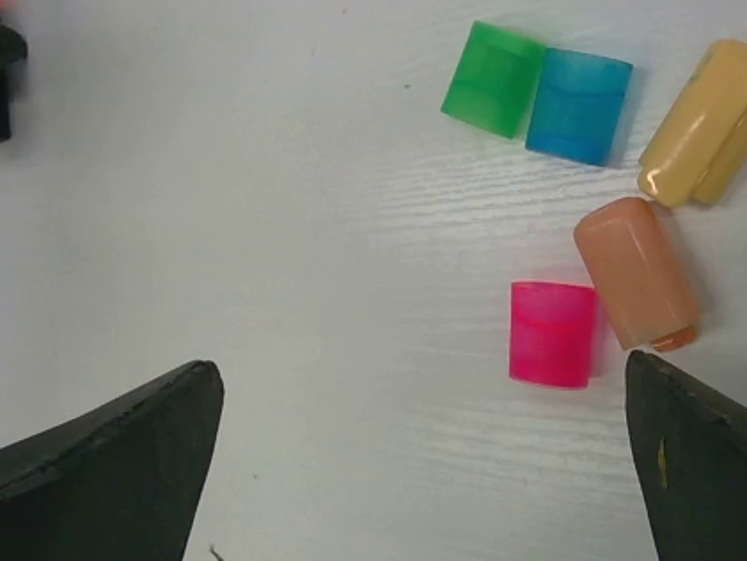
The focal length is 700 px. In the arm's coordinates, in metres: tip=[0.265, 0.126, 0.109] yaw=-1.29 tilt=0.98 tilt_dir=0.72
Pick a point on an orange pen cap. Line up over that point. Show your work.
Orange pen cap: at (648, 302)
Going straight down, the gripper lands at: (561, 339)
Offset right in the picture ≈ 0.028 m
Offset up in the picture ≈ 0.012 m
Picture right, in the arm's axes = (cos(yaw), sin(yaw)) = (cos(-1.29), sin(-1.29)) = (0.277, -0.961)
Picture up, in the arm's axes = (-sin(yaw), cos(yaw)) = (0.961, 0.277)
Move = offset right × picture right + offset up × picture up = 0.028 × (0.277, -0.961) + 0.012 × (0.961, 0.277) = (0.019, -0.024) m
Goal = tip + move = (0.265, 0.126) + (0.019, -0.024) = (0.284, 0.102) m
Length of the move = √(0.019² + (-0.024)²) = 0.031 m
Lined up already (within 0.02 m)? 0.031 ≥ 0.02, so no
